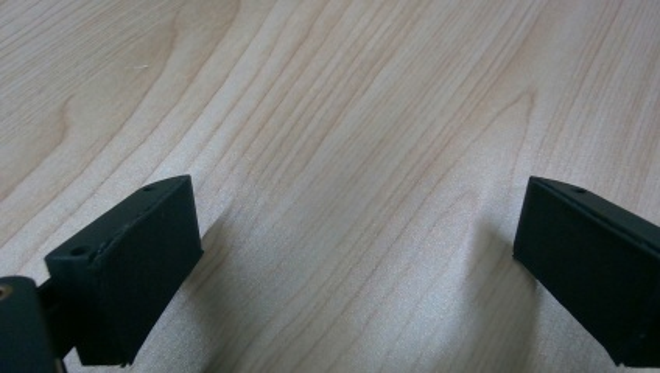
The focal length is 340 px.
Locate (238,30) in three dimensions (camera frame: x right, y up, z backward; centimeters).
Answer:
(-3.6, 6.2, -13.3)

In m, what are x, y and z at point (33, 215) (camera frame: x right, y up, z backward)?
(-0.090, -0.009, -0.102)

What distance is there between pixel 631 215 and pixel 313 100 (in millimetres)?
91

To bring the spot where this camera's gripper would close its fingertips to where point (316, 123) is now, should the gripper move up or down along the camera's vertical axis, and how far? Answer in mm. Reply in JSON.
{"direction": "up", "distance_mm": 29}

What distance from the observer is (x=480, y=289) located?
9.2 cm

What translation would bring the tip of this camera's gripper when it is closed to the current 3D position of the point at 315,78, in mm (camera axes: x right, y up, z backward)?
(-15, 47, -9)

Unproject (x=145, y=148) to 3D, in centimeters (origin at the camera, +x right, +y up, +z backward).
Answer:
(-6.1, 1.3, -11.1)

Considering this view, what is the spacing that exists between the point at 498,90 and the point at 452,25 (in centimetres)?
3.5

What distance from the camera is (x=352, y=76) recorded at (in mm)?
123

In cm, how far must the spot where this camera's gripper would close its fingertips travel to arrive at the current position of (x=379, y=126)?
2.9

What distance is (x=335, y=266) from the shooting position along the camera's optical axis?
0.095m

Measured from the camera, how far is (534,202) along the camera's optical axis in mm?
80

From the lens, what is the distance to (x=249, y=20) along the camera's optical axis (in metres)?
0.135

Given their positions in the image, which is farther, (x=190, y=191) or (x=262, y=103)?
(x=262, y=103)

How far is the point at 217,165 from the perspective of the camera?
0.356ft

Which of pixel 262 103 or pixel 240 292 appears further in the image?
pixel 262 103

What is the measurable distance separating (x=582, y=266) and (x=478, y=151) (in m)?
0.050

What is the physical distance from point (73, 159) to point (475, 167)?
0.428 ft

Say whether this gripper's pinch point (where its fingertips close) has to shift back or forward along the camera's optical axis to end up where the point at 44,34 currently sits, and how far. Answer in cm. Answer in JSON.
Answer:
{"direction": "forward", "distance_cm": 1.9}

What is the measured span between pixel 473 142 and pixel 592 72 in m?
0.058

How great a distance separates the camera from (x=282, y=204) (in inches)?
4.05

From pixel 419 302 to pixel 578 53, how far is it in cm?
11.5

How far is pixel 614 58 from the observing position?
5.02 inches

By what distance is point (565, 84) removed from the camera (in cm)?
12.2

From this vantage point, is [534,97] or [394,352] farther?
[534,97]
